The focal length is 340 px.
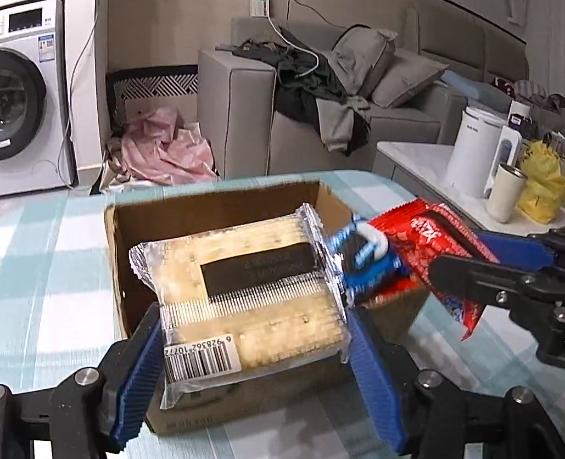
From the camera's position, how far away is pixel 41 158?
1.421 m

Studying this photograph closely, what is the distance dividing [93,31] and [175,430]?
169.2 centimetres

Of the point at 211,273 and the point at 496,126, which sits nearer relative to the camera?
the point at 211,273

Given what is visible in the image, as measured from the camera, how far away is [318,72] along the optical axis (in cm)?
155.6

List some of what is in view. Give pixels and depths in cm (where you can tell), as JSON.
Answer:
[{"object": "red packet", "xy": [422, 236]}, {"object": "open cardboard box", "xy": [213, 203], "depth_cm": 35.5}, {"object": "washing machine", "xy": [5, 99], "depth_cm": 114.6}, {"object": "grey sofa", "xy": [401, 126], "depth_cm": 176.1}, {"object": "side table", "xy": [433, 159], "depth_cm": 124.0}]

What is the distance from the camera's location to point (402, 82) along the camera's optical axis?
5.897ft

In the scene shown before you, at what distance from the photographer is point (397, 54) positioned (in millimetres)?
1858

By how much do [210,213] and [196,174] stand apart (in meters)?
1.478

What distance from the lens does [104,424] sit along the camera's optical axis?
0.063 m

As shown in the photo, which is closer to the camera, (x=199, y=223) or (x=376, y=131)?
(x=199, y=223)

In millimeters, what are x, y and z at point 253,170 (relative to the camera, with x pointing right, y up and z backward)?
(-140, 292, -1645)

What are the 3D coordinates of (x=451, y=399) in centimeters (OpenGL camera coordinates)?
(4.4, -4.3, -7.0)

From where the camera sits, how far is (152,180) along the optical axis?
1.670 m

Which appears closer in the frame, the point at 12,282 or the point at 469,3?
the point at 12,282

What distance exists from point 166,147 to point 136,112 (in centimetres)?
35.5

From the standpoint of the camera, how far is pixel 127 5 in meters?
1.538

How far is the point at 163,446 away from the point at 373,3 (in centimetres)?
268.5

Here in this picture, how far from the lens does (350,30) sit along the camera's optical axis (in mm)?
1839
